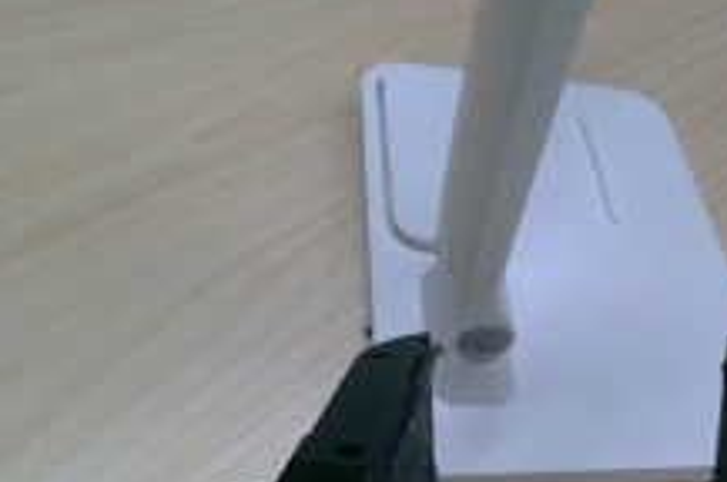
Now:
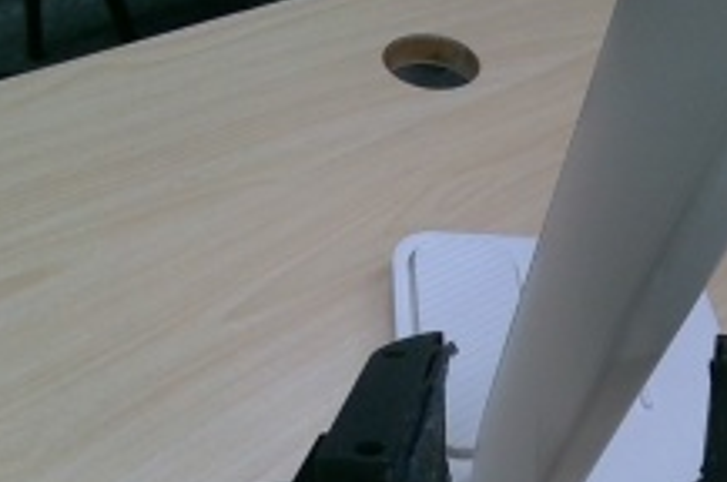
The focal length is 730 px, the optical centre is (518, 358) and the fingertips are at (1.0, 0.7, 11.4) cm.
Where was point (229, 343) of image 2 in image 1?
[197, 160]
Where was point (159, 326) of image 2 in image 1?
[125, 142]
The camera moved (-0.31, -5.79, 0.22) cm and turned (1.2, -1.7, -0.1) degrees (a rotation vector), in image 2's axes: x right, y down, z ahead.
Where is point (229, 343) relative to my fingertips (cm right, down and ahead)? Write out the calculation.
Match in image 1: (197, 160)
Lens distortion: small
Corrected for the turn = (197, 160) rotated by (-1.2, 1.7, 0.1) degrees = (224, 178)
Parallax in y = 178 − 343 = -165 px
Pixels from centre = 178 − 358 = -180 px
Depth = (focal length × move down − pixels from centre × move ahead) / parallax = (730 × (-5.79) − (-180) × 0.22) / (-165) = (-4226.7 − (-39.6)) / (-165) = -4187.1 / (-165) = 25.4 cm
Right of the camera = (x − centre x) × depth / focal length = (229 − 518) × 25.4 / 730 = -10.1 cm
Down from the camera = (y − centre y) × depth / focal length = (343 − 358) × 25.4 / 730 = -0.5 cm
From the fingertips = (right, down, depth) − fingertips = (-10.1, -0.5, 25.4) − (1.0, 0.7, 11.4) = (-11.1, -1.2, 14.0) cm
Would closing now pinch that exact spot? no
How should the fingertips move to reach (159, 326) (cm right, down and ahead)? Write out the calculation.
Match in image 1: (125, 142)
Lens distortion: small
Corrected for the turn = (125, 142) rotated by (-1.2, 1.7, 0.1) degrees = (155, 161)
Parallax in y = 161 − 326 = -165 px
Pixels from centre = 161 − 358 = -197 px
Depth = (focal length × move down − pixels from centre × move ahead) / parallax = (730 × (-5.79) − (-197) × 0.22) / (-165) = (-4226.7 − (-43.34)) / (-165) = -4183.36 / (-165) = 25.4 cm
Right of the camera = (x − centre x) × depth / focal length = (159 − 518) × 25.4 / 730 = -12.5 cm
Down from the camera = (y − centre y) × depth / focal length = (326 − 358) × 25.4 / 730 = -1.1 cm
From the fingertips = (right, down, depth) − fingertips = (-12.5, -1.1, 25.4) − (1.0, 0.7, 11.4) = (-13.5, -1.8, 14.0) cm
Would closing now pinch that exact spot? no
